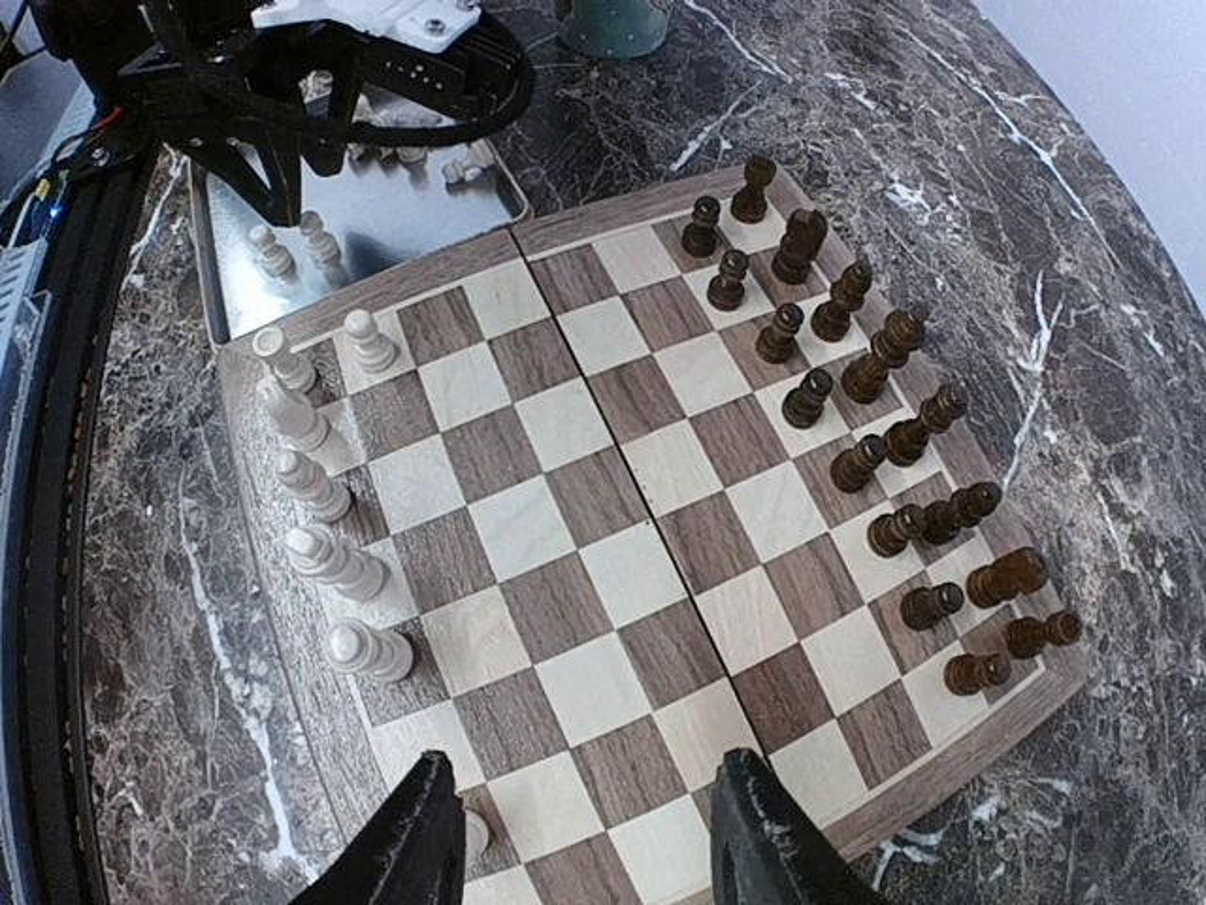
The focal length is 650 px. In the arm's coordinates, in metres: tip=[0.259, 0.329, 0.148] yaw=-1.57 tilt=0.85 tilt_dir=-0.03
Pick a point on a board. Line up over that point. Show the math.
Board: at (637, 589)
Going straight down, the gripper lands at: (575, 747)
Error right in the image ~ 0.021 m
Error up in the image ~ 0.053 m
Image right, in the arm's axes = (cos(yaw), sin(yaw)) = (cos(-1.57), sin(-1.57)) = (0.001, -1.000)
Image up, in the arm's axes = (-sin(yaw), cos(yaw)) = (1.000, 0.001)
Move = error right * image right + error up * image up = 0.021 * (0.001, -1.000) + 0.053 * (1.000, 0.001) = (0.053, -0.021) m
New position = tip + move = (0.259, 0.329) + (0.053, -0.021) = (0.312, 0.308) m
Length of the move = sqrt(0.053**2 + (-0.021)**2) = 0.057 m
Lined up already (within 0.02 m)? 0.057 >= 0.02, so no
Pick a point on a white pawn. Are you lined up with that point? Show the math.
White pawn: at (325, 498)
Going straight down, the gripper lands at: (575, 747)
Error right in the image ~ -0.088 m
Error up in the image ~ 0.080 m
Image right, in the arm's axes = (cos(yaw), sin(yaw)) = (cos(-1.57), sin(-1.57)) = (0.001, -1.000)
Image up, in the arm's axes = (-sin(yaw), cos(yaw)) = (1.000, 0.001)
Move = error right * image right + error up * image up = -0.088 * (0.001, -1.000) + 0.080 * (1.000, 0.001) = (0.080, 0.088) m
New position = tip + move = (0.259, 0.329) + (0.080, 0.088) = (0.339, 0.417) m
Length of the move = sqrt(0.080**2 + 0.088**2) = 0.119 m
Lined up (within 0.02 m)? 0.119 >= 0.02, so no
